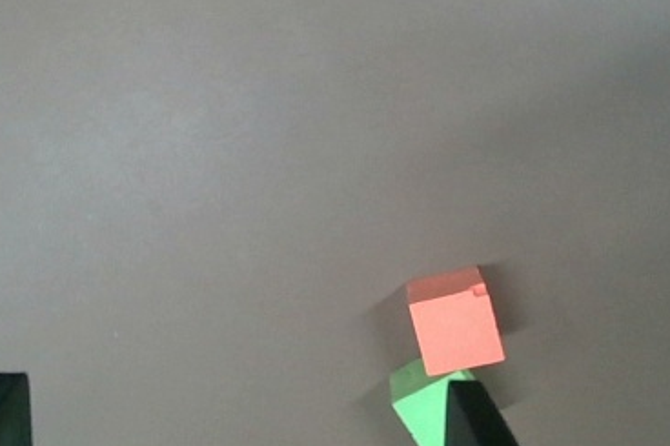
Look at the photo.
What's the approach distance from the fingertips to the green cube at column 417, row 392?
37.1 cm
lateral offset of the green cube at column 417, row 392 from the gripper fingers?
right 11.3 cm
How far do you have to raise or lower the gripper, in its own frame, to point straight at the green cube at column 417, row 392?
down 15.9 cm
